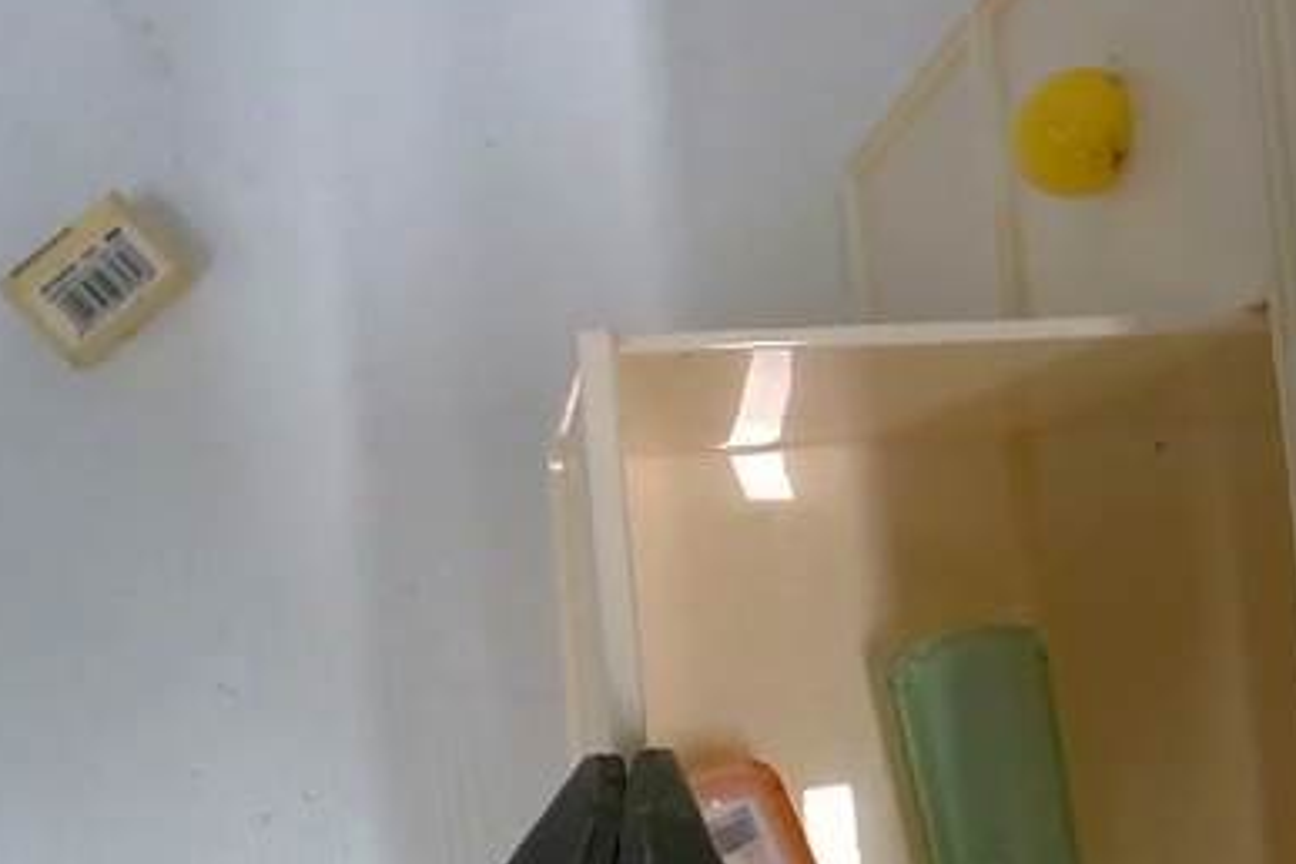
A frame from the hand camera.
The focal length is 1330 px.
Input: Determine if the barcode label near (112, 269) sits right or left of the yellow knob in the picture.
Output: left
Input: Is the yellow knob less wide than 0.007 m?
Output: nope
